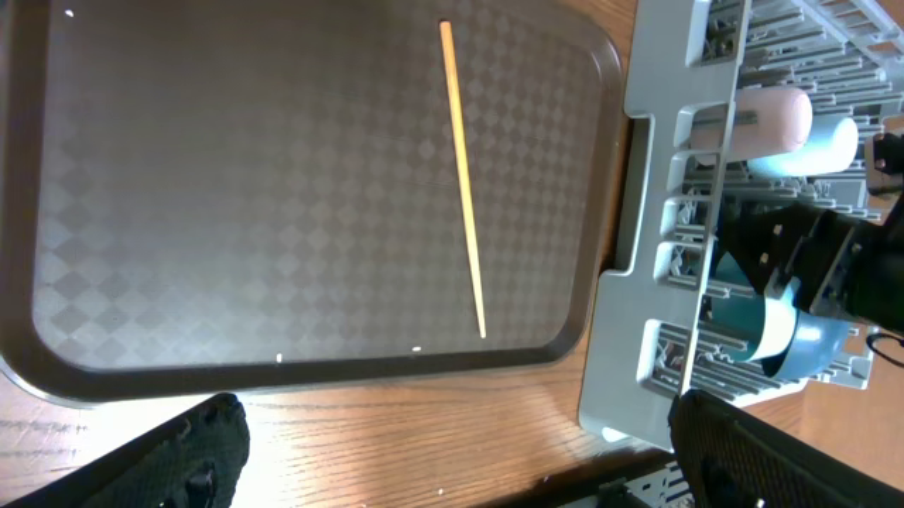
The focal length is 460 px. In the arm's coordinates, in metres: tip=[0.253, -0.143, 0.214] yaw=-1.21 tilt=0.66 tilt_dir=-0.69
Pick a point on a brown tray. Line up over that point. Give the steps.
Brown tray: pixel (233, 232)
Spot straight below the gripper: (247, 265)
Gap right in the image ~ -0.007 m
Gap up in the image ~ 0.021 m
Image right, in the arm's axes = (cos(yaw), sin(yaw)) = (cos(-1.21), sin(-1.21)) = (0.353, -0.936)
Image up, in the arm's axes = (-sin(yaw), cos(yaw)) = (0.936, 0.353)
Move = gap right * image right + gap up * image up = -0.007 * (0.353, -0.936) + 0.021 * (0.936, 0.353) = (0.017, 0.014) m
New position = tip + move = (0.253, -0.143) + (0.017, 0.014) = (0.270, -0.129) m
Length of the move = sqrt(0.017**2 + 0.014**2) = 0.022 m
Lined up already (within 0.02 m)? 0.022 >= 0.02, so no
